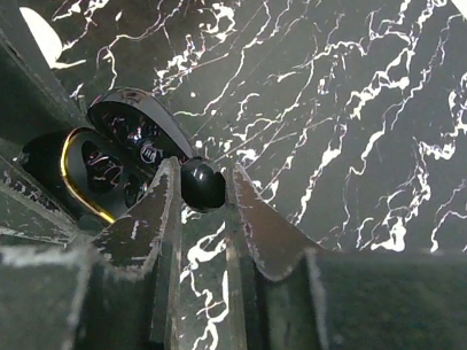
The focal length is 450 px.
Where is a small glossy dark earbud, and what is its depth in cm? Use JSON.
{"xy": [201, 181], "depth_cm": 14.2}
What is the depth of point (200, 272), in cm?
40.2
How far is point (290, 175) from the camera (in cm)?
46.5
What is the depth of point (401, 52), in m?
0.578
